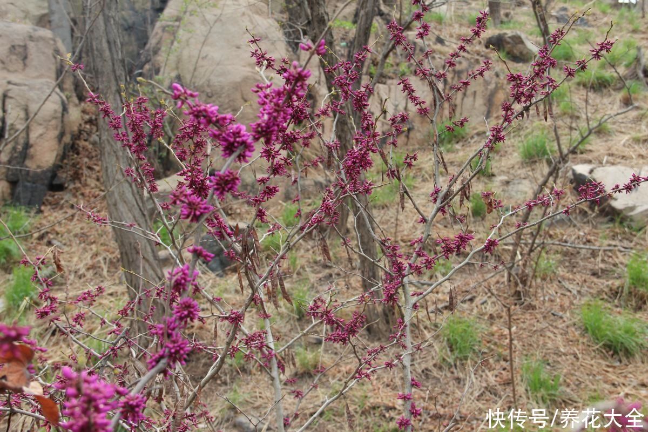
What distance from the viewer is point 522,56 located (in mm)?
8055

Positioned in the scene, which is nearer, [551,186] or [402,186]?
[402,186]

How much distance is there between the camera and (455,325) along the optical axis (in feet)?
12.9

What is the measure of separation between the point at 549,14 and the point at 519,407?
712 cm

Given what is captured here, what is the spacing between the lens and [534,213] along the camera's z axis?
5.24 m

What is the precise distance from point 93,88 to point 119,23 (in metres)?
1.75

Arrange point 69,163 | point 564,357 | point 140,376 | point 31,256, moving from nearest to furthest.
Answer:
point 140,376, point 564,357, point 31,256, point 69,163

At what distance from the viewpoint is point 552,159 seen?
4891 mm

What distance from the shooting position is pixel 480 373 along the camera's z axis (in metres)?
3.83

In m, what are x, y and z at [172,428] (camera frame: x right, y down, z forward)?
(-0.46, 0.64, 1.47)

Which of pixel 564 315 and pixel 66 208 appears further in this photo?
pixel 66 208

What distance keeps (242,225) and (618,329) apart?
343 centimetres

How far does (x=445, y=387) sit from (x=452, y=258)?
5.06 ft

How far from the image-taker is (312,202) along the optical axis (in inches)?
238

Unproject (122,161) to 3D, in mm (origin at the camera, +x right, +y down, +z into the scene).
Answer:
(-1846, -502, 4449)

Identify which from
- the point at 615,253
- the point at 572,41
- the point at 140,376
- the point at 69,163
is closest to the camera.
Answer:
the point at 140,376

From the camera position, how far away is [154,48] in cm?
729

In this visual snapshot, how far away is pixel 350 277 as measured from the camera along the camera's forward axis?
15.8 ft

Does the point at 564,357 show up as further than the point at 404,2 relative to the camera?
No

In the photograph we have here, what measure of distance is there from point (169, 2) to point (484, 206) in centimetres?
604

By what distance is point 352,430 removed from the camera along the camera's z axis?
2.42 meters

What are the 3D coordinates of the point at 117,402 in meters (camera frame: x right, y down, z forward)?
(-0.48, 0.43, 1.13)

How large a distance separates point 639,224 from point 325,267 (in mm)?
3146
